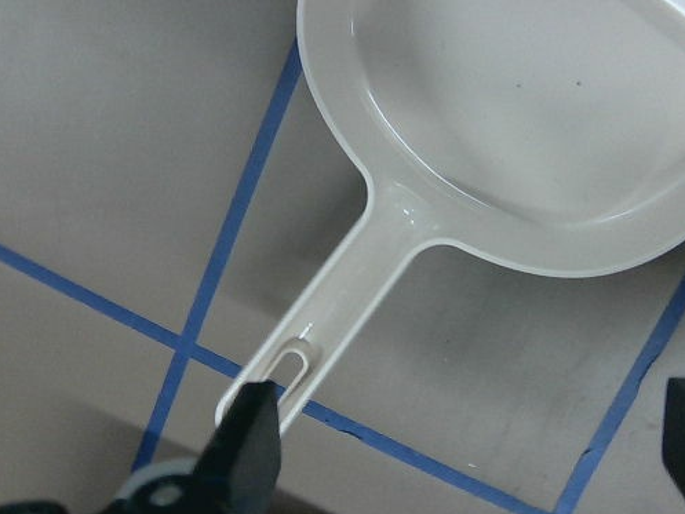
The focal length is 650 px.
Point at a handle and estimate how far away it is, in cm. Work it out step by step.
Position in the image: (393, 230)
Endpoints: (300, 298), (352, 338)
Apparent size = √((352 - 300)² + (338 - 298)²) = 66 px
Actual size ≈ 3.3 cm
Depth = focal length × actual size / apparent size = 650 × 3.3 / 66 = 32.5 cm
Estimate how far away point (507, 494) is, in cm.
37.7
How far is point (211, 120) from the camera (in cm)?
35.5
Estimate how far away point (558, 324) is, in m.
0.355
